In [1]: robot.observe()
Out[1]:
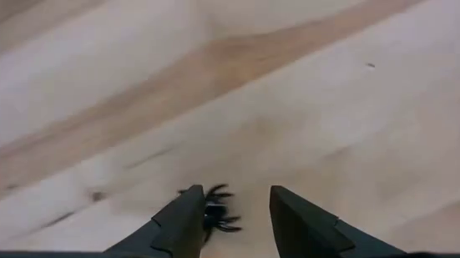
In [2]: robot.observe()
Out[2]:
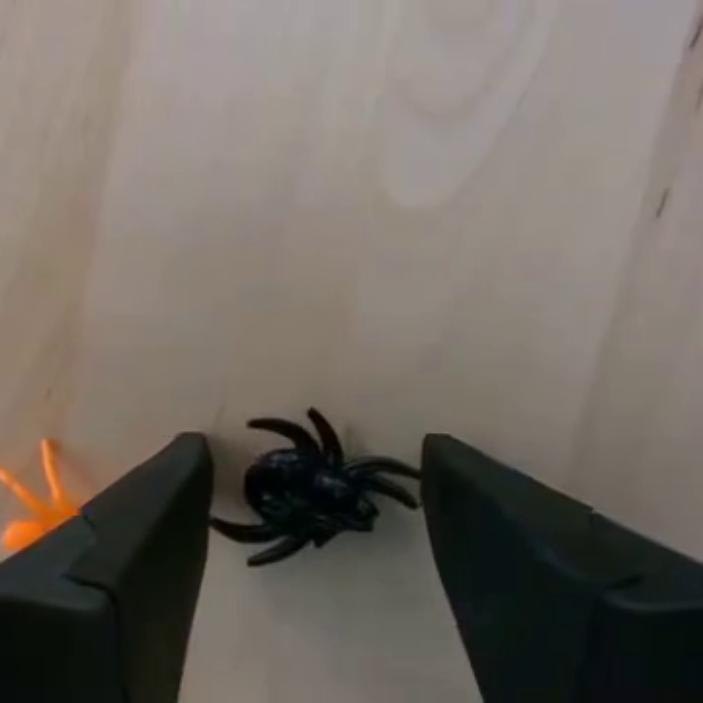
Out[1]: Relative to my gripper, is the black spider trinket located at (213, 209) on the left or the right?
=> Pretty sure it's left.
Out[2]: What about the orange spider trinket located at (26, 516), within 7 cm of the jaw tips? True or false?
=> true
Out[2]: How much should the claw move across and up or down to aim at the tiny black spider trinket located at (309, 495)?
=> That's 0.3 cm left and 0.4 cm down.
